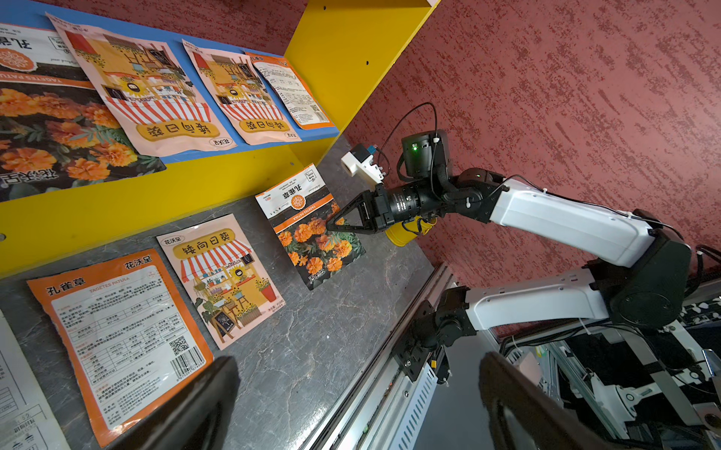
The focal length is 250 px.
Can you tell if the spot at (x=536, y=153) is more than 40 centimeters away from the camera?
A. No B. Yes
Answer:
B
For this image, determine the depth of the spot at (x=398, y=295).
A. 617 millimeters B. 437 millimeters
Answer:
A
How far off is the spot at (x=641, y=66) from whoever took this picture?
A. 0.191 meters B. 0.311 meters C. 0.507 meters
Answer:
C
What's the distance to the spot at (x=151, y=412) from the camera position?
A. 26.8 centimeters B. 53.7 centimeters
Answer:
A
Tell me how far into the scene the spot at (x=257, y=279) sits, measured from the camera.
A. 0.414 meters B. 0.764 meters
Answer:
A
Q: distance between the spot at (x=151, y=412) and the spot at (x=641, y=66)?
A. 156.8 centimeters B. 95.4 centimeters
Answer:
B
